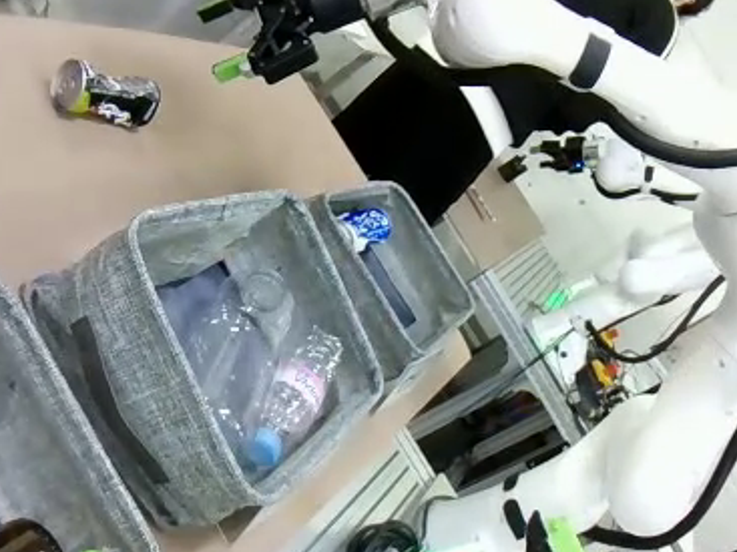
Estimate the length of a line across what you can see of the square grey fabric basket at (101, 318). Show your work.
True size ≈ 22.5 cm
Edges: (144, 214), (290, 489)
Size in pixels = √((290 − 144)² + (489 − 214)²) = 311 px
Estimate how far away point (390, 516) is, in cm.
101.0
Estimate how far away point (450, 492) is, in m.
1.182
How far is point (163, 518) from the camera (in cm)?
52.3
